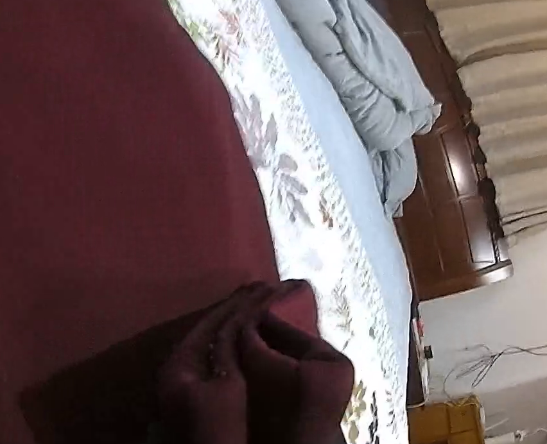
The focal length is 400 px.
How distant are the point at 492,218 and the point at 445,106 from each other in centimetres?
59.6

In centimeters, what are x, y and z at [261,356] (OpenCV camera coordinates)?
(-0.3, 3.1, 8.7)

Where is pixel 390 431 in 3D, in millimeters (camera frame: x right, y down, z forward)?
(146, 244, 409)

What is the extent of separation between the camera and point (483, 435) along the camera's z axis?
1623mm

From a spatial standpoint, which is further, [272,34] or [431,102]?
[431,102]

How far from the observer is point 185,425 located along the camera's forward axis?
0.071 metres

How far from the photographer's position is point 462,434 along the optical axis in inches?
66.84

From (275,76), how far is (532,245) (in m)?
1.871

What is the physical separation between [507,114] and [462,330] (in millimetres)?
1180

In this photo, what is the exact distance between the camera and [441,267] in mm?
1822

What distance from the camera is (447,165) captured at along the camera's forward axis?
1776 mm

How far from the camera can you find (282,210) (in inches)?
11.38

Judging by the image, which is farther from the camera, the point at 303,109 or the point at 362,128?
the point at 362,128

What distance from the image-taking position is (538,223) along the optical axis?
65.79 inches

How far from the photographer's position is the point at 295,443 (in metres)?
0.077

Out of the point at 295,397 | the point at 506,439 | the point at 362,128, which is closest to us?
the point at 295,397

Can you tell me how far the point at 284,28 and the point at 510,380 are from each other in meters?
2.217
